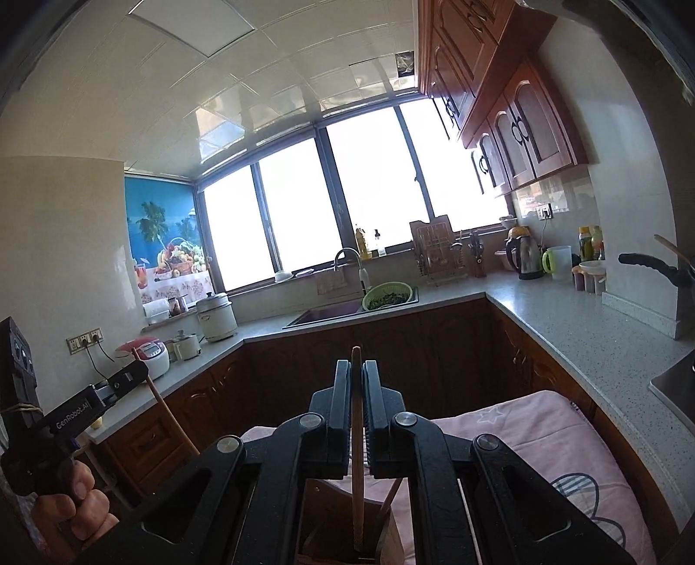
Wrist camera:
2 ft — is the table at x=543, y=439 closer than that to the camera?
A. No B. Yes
B
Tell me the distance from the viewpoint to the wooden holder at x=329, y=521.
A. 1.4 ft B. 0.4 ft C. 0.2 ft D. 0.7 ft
D
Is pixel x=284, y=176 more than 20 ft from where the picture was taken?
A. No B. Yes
A
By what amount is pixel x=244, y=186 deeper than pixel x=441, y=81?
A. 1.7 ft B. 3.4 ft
B
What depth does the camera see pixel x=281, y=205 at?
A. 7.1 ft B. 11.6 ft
A
